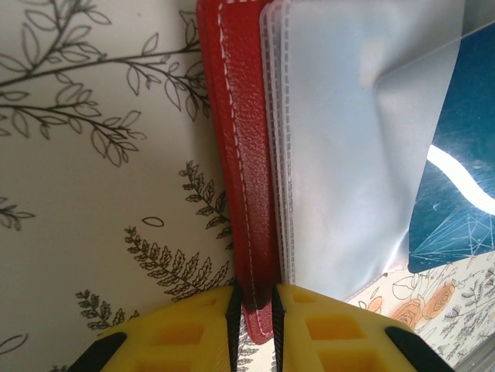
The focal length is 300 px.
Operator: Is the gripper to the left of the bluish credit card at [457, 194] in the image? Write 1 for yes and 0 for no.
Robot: 1
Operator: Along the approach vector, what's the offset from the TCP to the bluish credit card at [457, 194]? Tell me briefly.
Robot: 2.3 inches in the pointing direction.
